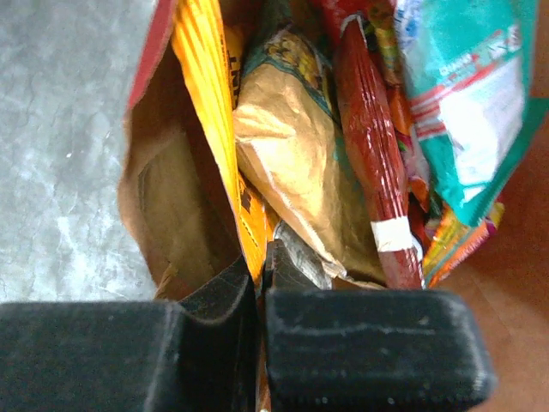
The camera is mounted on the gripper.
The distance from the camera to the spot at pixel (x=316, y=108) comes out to 0.16 meters.
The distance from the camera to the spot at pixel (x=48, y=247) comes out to 0.20 meters.
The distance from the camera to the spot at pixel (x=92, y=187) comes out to 0.21 meters.
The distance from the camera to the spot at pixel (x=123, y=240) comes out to 0.22 meters.
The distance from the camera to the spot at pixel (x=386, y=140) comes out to 0.16 meters.
